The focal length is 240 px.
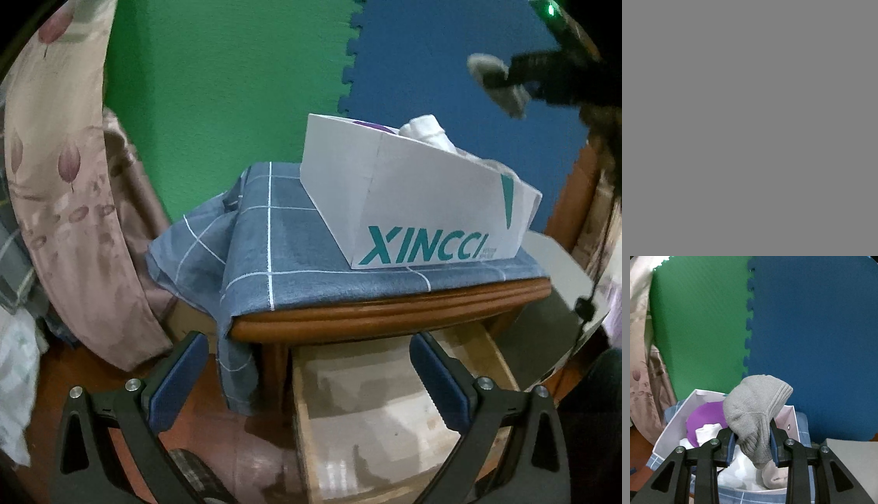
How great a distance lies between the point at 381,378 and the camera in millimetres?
344

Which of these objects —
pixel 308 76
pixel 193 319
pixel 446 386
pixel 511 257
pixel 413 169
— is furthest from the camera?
pixel 193 319

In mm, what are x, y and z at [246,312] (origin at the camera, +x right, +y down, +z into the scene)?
(-41, 33, 153)

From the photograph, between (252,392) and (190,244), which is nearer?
(252,392)

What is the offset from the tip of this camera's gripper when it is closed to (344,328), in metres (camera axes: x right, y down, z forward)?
(0.025, 0.013, 0.038)

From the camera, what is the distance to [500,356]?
0.301 m

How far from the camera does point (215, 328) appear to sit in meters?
0.523

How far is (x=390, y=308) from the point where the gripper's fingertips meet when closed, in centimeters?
7.7

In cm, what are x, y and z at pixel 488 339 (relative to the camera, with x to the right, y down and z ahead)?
(32.9, 14.2, 33.4)

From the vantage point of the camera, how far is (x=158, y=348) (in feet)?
1.620

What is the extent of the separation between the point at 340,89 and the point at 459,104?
0.316 metres

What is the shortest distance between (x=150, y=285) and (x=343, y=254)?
1.490 feet

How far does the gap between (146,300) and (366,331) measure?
0.479m

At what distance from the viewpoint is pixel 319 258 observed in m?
0.204

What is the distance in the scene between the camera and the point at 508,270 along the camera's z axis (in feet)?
0.723

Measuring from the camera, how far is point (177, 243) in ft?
1.428

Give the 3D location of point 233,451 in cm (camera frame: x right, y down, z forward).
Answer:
(-17.3, 43.4, 40.2)

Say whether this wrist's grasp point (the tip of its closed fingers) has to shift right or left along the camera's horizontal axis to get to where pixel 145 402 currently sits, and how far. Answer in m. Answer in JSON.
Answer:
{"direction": "left", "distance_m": 0.054}

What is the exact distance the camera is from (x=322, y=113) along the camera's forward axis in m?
0.466

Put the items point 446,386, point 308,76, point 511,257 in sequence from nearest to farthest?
point 446,386 < point 511,257 < point 308,76

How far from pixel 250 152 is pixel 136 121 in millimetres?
334

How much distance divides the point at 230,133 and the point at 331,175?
38.2 centimetres

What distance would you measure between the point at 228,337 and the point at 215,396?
1.577 feet

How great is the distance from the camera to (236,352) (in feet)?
0.630

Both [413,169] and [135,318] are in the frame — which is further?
[135,318]

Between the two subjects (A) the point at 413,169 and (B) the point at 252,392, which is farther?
(B) the point at 252,392

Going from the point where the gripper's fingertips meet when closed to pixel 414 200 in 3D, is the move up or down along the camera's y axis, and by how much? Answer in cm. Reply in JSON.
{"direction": "up", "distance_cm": 8.3}
